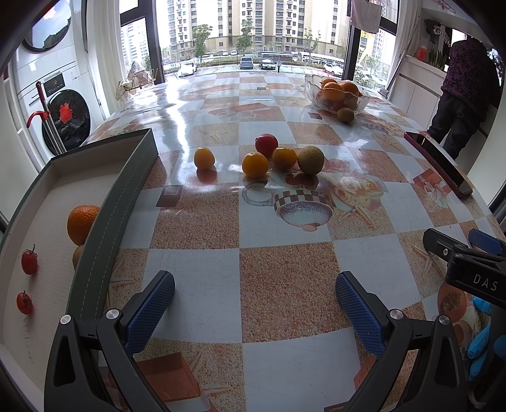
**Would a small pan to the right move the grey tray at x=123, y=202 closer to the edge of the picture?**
Yes

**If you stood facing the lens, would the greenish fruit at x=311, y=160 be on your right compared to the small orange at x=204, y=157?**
No

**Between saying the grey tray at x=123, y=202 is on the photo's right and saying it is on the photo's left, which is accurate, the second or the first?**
The second

